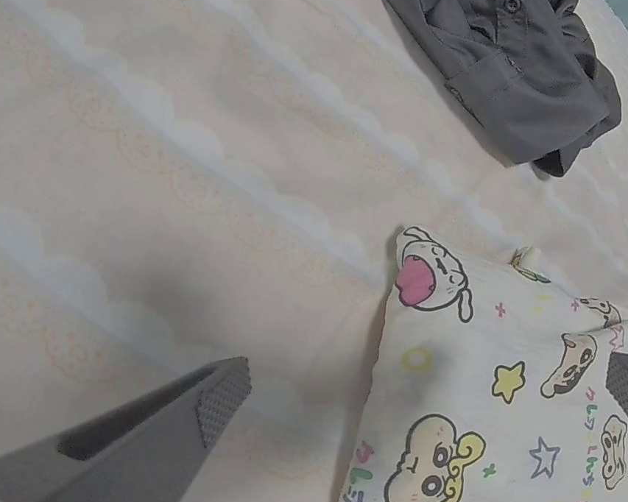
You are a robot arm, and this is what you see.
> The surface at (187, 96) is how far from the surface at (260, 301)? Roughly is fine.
0.10 m
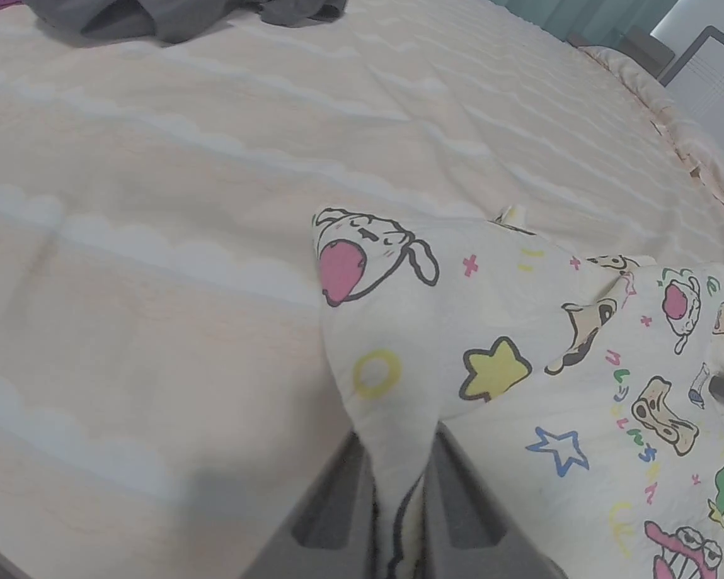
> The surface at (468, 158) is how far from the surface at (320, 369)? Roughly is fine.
0.18 m
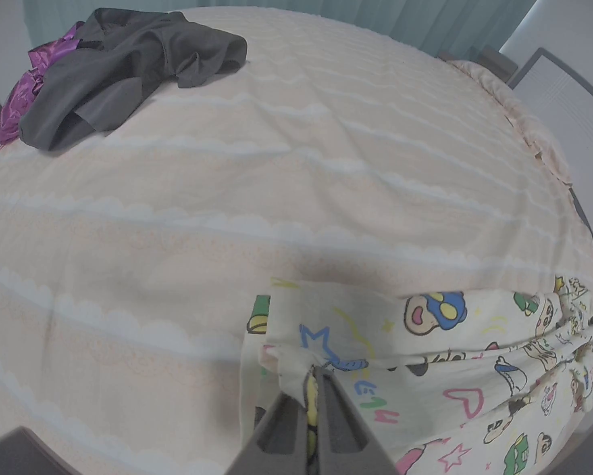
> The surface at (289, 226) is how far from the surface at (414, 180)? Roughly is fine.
0.14 m
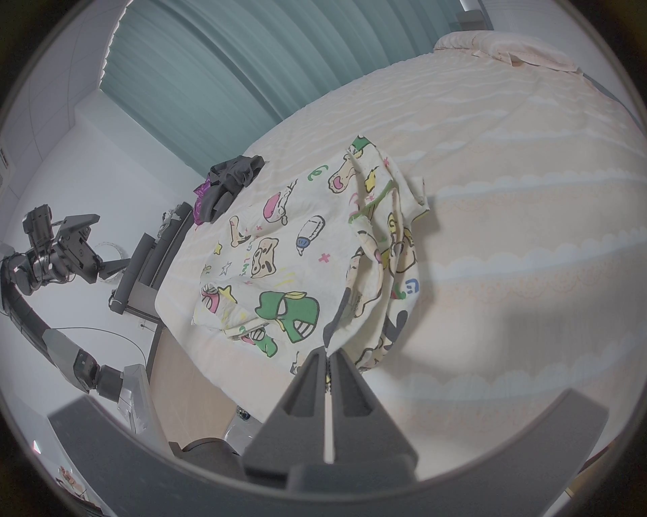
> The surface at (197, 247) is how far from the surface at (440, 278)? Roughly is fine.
0.68 m
